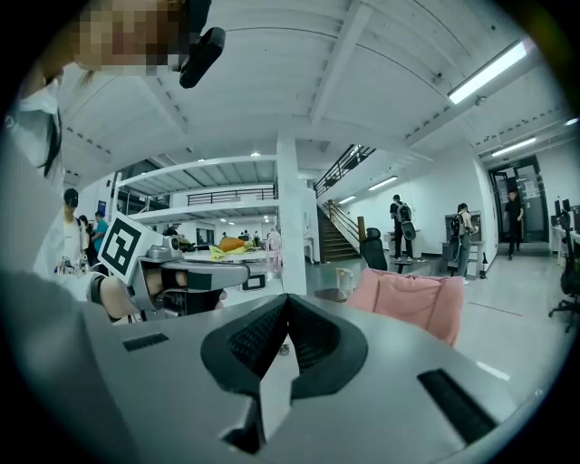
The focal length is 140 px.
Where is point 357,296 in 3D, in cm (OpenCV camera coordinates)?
(42.9, 43.7, 78.4)

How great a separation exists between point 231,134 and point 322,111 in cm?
133.6

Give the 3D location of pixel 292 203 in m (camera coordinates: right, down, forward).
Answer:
(0.013, -0.318, 1.664)

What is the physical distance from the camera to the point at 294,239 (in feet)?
5.349

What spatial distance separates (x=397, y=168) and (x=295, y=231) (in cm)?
407.4

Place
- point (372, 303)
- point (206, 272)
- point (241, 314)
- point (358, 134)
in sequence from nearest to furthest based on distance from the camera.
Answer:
point (241, 314) → point (206, 272) → point (372, 303) → point (358, 134)

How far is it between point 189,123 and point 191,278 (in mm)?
2570

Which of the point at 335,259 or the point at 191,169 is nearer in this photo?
the point at 191,169

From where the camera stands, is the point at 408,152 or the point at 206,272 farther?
the point at 408,152

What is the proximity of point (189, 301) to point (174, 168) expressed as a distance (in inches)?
58.62

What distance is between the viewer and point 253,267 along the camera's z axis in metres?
1.418

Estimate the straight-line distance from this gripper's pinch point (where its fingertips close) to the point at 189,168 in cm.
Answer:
148.8

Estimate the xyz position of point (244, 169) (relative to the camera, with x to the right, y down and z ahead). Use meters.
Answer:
(-0.501, -0.635, 1.356)

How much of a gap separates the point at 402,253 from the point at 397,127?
3.011 m

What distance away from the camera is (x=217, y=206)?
3.596 ft

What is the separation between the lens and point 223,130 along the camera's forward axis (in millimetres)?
1675

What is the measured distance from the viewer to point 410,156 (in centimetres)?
259.8

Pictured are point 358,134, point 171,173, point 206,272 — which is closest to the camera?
point 206,272

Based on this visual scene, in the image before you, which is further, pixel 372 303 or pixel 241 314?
pixel 372 303

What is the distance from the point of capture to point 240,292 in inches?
49.05

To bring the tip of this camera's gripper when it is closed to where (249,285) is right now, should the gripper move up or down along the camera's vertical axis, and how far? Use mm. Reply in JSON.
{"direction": "down", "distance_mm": 502}

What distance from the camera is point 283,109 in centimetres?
159.5

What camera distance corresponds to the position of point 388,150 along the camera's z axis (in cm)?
220.4

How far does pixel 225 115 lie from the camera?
5.029 ft

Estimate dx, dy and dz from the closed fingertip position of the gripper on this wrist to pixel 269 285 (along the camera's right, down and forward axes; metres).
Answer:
(-0.228, 0.555, 1.315)

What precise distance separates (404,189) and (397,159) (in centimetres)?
102.7

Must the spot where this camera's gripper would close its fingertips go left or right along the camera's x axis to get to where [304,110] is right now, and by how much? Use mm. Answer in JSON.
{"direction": "right", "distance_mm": 196}
